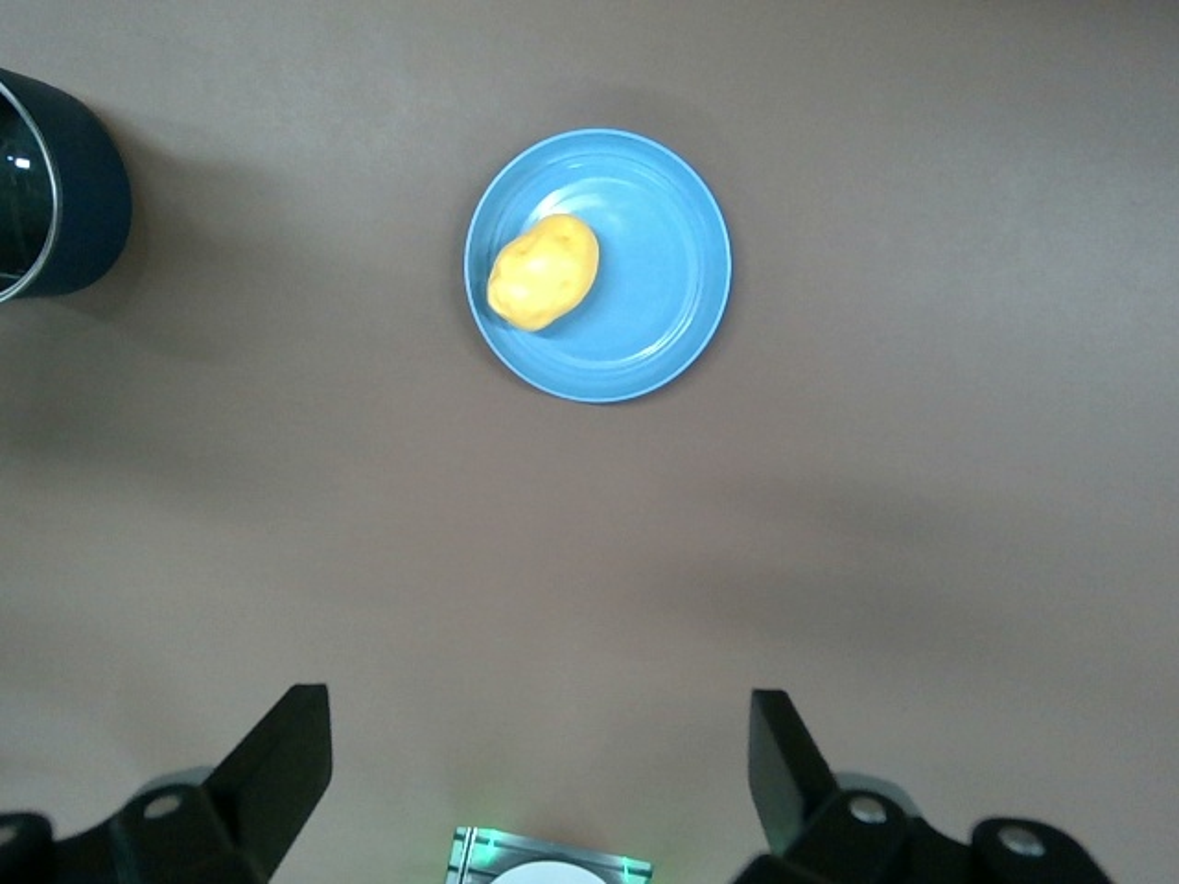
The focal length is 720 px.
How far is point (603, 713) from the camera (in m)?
0.64
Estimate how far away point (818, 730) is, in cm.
63.9
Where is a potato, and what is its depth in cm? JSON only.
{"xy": [544, 271], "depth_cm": 50.2}
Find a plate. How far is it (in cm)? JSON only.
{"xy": [647, 341], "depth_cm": 55.6}
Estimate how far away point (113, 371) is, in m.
0.58
